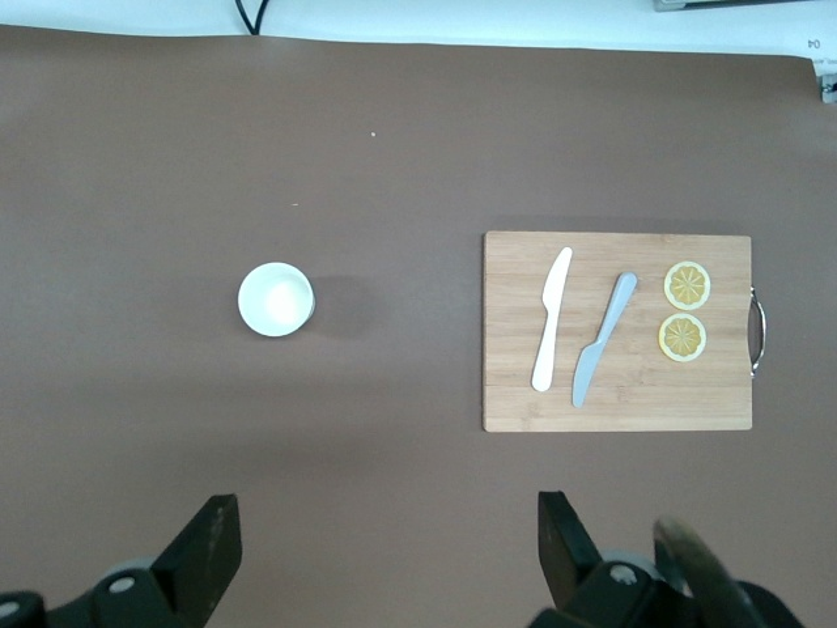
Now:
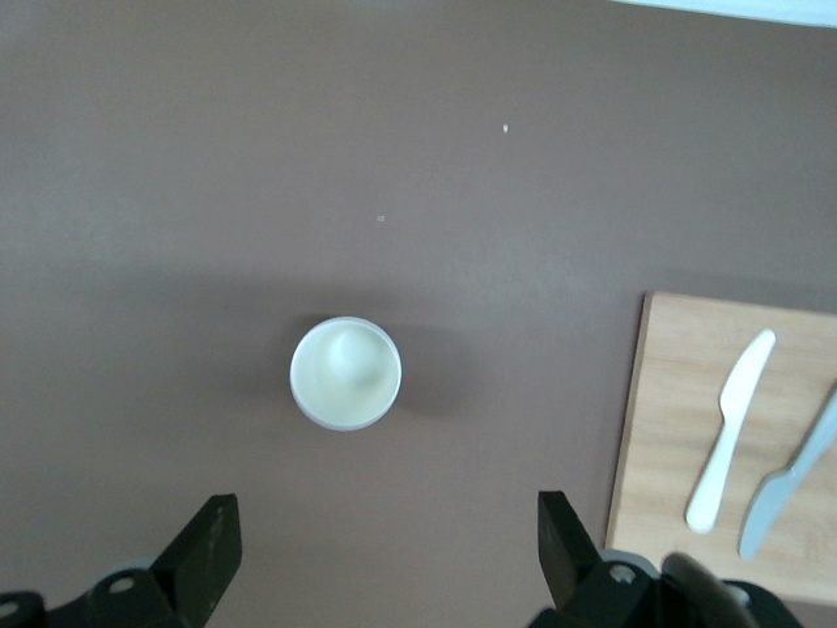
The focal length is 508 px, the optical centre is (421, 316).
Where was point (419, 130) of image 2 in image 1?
[315, 141]
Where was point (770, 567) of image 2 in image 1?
[596, 411]
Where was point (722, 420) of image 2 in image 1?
[546, 312]
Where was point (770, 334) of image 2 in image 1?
[568, 249]
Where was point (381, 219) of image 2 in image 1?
[296, 204]
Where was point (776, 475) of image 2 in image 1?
[588, 346]
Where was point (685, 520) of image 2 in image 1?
[532, 385]
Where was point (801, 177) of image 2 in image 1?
[576, 145]
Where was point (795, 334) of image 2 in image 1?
[586, 248]
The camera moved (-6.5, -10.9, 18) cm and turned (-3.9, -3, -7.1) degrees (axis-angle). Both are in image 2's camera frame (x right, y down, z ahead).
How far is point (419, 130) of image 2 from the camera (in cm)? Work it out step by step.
In image 1: (315, 141)
Lens distortion: small
Corrected for the turn = (315, 141) rotated by (3.9, 3, 7.1) degrees = (365, 93)
Parallax in x = 365 − 419 = -54 px
Pixels from centre = 365 − 421 = -56 px
Depth = (focal length × move right − pixels from centre × move ahead) ÷ parallax = (508 × (-6.5) − (-56) × 18) ÷ (-54) = (-3302 − (-1008)) ÷ (-54) = -2294 ÷ (-54) = 42.5 cm
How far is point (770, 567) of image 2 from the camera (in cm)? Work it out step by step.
In image 1: (596, 411)
Lens distortion: small
Corrected for the turn = (596, 411) rotated by (3.9, 3, 7.1) degrees = (613, 400)
Parallax in y = 400 − 567 = -167 px
Pixels from centre = 400 − 316 = 84 px
Depth = (focal length × move down − pixels from centre × move ahead) ÷ parallax = (508 × (-10.9) − 84 × 18) ÷ (-167) = (-5537.2 − 1512) ÷ (-167) = -7049.2 ÷ (-167) = 42.2 cm
